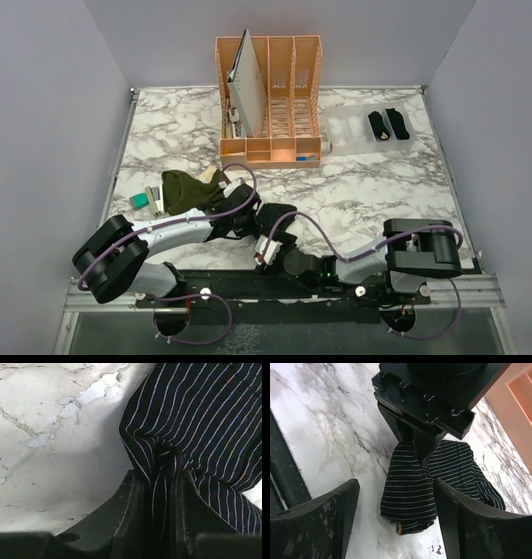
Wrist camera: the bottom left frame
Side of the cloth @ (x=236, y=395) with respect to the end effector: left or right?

Right.

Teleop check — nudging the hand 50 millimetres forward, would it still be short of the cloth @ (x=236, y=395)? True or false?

False.

